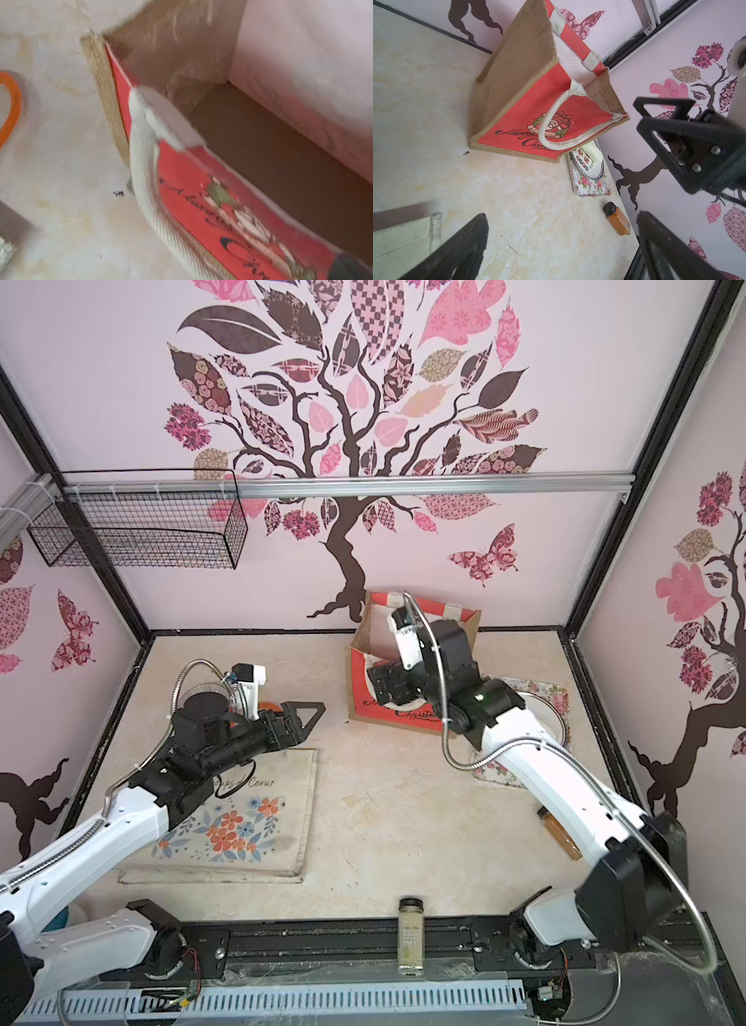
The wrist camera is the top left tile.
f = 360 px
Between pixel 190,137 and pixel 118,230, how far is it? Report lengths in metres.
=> 0.239
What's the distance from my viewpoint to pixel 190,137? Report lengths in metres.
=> 0.176
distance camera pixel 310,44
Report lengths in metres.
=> 0.307
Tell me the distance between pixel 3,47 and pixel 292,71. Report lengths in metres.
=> 0.388
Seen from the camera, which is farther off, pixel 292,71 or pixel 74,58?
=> pixel 74,58
